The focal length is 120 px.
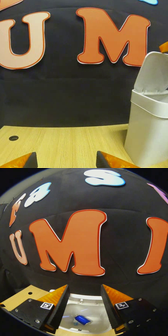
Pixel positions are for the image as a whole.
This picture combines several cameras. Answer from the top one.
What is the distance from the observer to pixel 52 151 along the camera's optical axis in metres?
0.435

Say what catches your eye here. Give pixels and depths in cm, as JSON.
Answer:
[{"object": "white garbage bin", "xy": [156, 129], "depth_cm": 29.9}, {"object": "table", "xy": [65, 144], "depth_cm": 49.2}]

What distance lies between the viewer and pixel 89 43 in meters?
0.495

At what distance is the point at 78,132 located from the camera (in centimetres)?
60.0

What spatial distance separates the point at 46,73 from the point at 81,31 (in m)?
0.255

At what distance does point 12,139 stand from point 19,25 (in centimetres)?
62.1

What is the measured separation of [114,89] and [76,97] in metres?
0.192

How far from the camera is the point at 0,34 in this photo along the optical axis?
0.409 metres

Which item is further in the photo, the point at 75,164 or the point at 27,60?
the point at 27,60

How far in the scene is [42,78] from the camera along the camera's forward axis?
515 mm

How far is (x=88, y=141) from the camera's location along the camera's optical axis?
53.4 cm

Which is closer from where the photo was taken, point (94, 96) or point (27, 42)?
point (27, 42)

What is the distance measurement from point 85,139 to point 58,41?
532 mm

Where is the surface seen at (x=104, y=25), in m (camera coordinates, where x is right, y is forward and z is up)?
(0.098, 0.477, 0.291)

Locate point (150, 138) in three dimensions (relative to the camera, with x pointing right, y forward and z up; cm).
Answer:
(22.4, 31.4, -18.4)

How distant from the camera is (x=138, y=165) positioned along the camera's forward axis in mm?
344

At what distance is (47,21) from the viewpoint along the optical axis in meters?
0.437

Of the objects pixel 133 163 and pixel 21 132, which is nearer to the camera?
pixel 133 163
